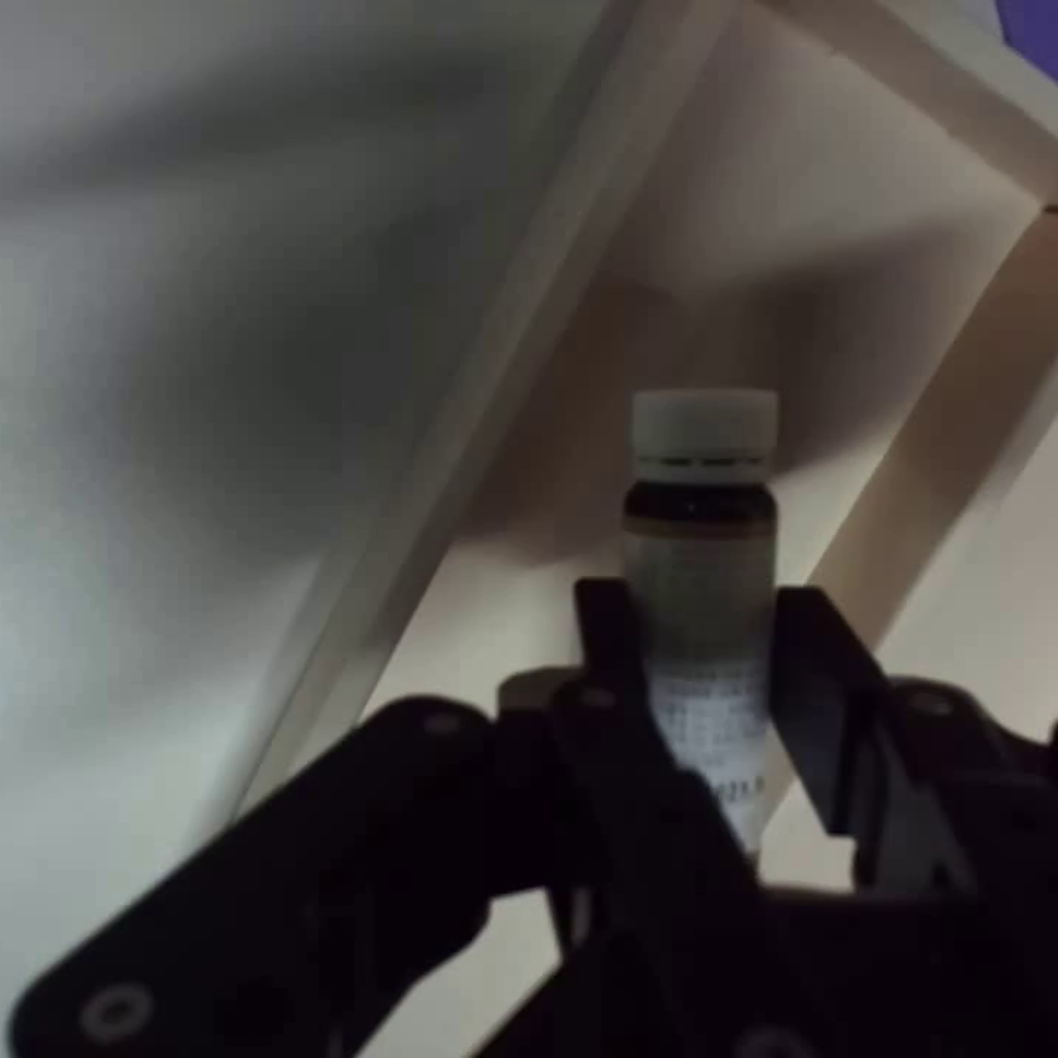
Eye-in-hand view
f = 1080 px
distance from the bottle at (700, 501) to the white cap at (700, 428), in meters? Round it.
About 0.01 m.
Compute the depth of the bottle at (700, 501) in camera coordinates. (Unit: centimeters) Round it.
About 15 cm.
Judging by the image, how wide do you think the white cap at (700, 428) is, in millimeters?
About 13 mm.
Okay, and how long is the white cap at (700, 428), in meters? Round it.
About 0.02 m.
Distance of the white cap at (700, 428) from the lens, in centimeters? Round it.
About 15 cm.
